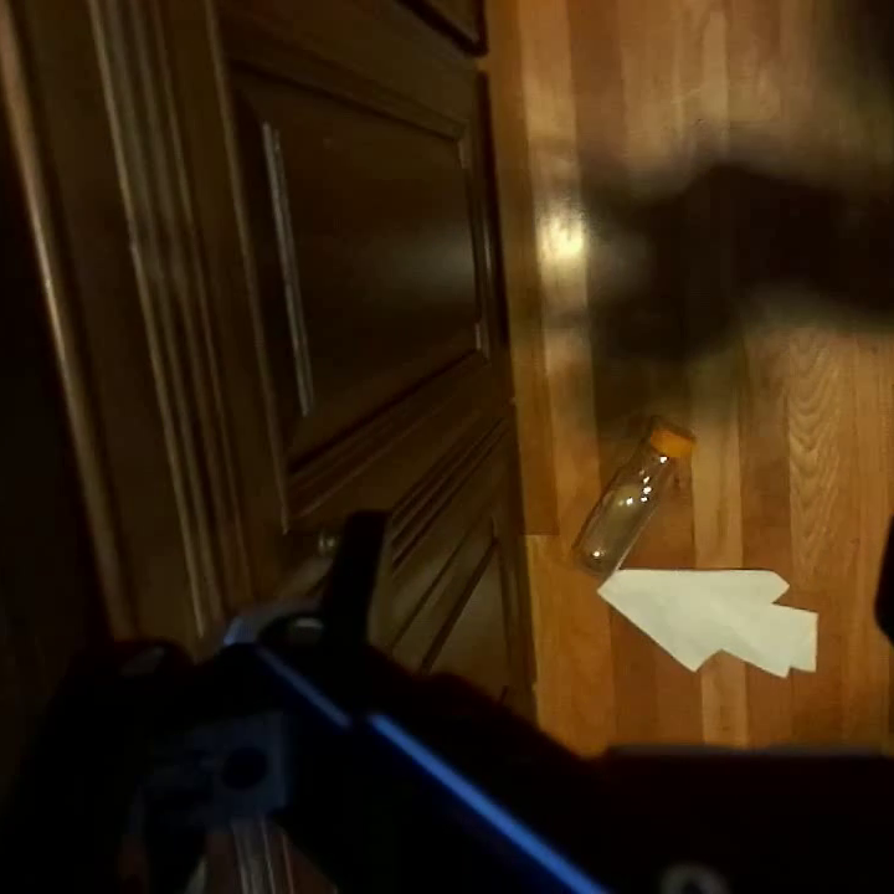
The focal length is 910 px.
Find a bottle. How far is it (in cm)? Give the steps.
Location: (631, 498)
Endpoints: (587, 567), (676, 427)
Apparent size = √((676 - 587)² + (567 - 427)²) = 166 px
True size ≈ 19.2 cm
Depth = focal length · true size / apparent size = 910 · 19.2 / 166 = 105.3 cm
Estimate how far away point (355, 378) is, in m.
0.512
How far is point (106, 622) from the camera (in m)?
0.283
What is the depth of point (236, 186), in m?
0.378
